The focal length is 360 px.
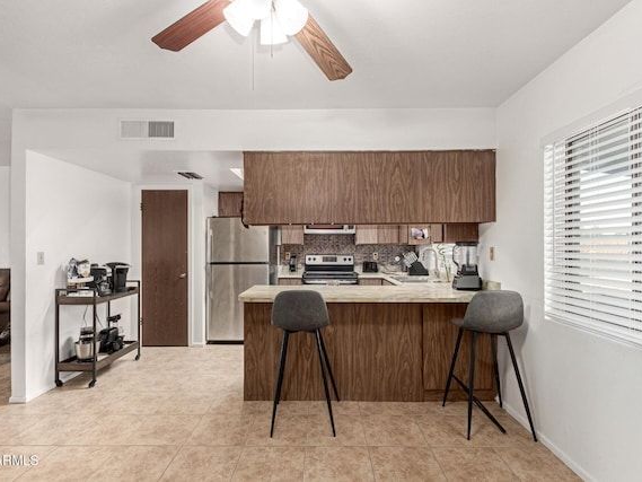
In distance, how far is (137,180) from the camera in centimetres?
449

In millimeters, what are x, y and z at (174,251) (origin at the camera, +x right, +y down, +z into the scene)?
(-1893, 131, 4698)

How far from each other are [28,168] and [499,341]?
13.7ft

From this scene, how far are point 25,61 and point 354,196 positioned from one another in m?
2.39

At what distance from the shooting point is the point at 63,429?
102 inches

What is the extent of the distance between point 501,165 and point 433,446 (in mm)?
2185

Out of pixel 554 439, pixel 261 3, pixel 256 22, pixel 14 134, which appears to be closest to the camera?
pixel 261 3

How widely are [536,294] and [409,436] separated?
130 cm

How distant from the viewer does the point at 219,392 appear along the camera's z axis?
3226 millimetres

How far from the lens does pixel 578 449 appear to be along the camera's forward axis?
82.1 inches

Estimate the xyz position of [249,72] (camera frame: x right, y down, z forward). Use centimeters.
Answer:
(-47, -111, 241)

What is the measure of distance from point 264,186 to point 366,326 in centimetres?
146

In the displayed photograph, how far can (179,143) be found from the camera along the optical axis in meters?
3.08

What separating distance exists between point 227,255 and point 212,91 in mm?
2486

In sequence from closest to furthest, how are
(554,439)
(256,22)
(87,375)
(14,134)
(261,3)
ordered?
(261,3) → (256,22) → (554,439) → (14,134) → (87,375)

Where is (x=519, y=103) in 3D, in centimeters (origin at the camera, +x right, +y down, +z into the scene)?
(148, -103, 273)

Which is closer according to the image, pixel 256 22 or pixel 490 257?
pixel 256 22

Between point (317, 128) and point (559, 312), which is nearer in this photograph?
point (559, 312)

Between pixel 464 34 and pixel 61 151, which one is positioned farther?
pixel 61 151

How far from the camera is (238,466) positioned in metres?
2.15

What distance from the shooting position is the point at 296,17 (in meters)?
1.41

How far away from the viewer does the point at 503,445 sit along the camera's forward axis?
7.79 feet

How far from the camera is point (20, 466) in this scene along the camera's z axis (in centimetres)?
216
